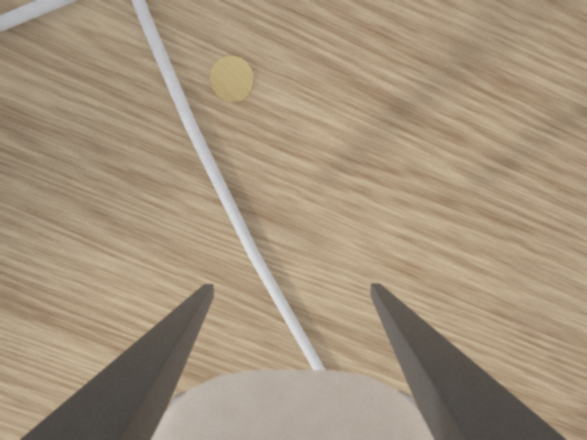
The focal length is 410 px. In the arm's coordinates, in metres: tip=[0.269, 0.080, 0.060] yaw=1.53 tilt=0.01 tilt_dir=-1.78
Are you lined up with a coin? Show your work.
Coin: pixel (231, 78)
Spot straight below the gripper: (292, 262)
Offset right in the picture: about -0.028 m
Offset up in the picture: about 0.089 m
Picture right, in the arm's axes = (cos(yaw), sin(yaw)) = (cos(1.53), sin(1.53)) = (0.041, 0.999)
Picture up, in the arm's axes = (-sin(yaw), cos(yaw)) = (-0.999, 0.041)
Move = offset right * picture right + offset up * picture up = -0.028 * (0.041, 0.999) + 0.089 * (-0.999, 0.041) = (-0.090, -0.024) m
New position = tip + move = (0.269, 0.080) + (-0.090, -0.024) = (0.179, 0.056) m
Distance to move = sqrt((-0.090)^2 + (-0.024)^2) = 0.093 m
Lined up (within 0.02 m)? 0.093 >= 0.02, so no
